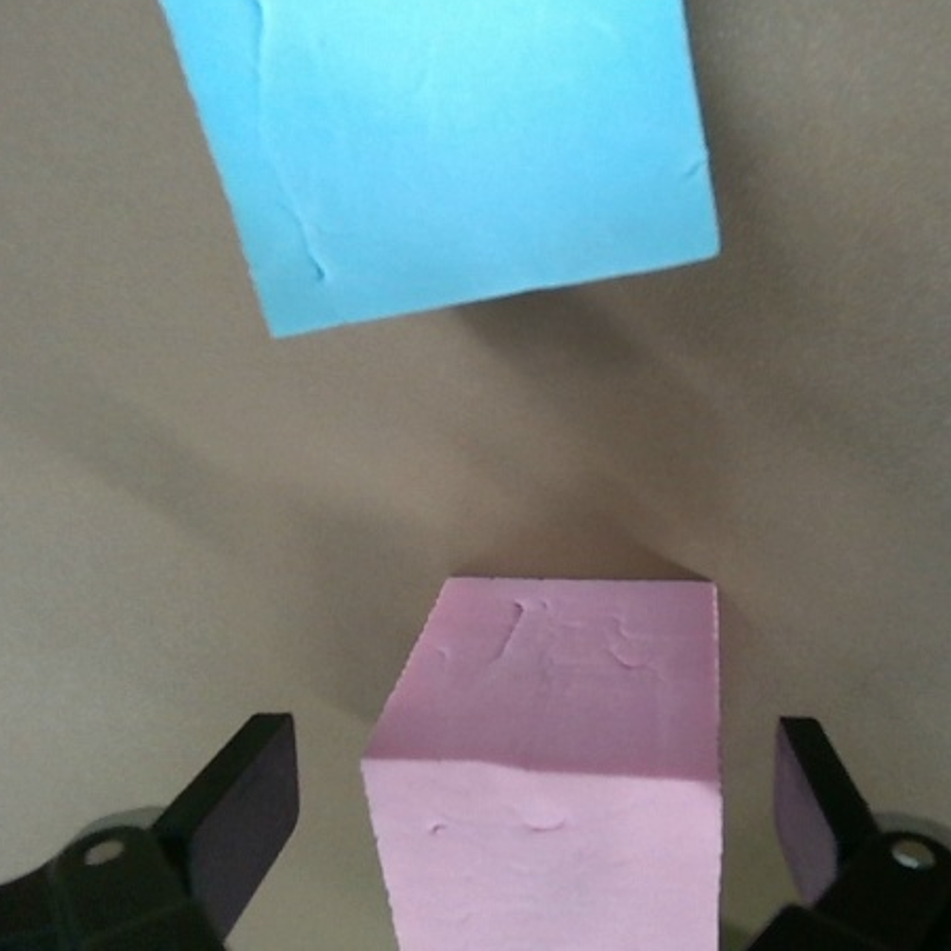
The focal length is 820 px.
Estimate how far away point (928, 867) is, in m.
0.10
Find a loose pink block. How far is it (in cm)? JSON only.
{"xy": [559, 741], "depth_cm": 14.3}
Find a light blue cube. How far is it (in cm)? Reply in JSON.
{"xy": [452, 119], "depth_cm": 9.5}
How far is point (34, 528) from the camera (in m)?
0.20
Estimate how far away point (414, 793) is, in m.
0.14
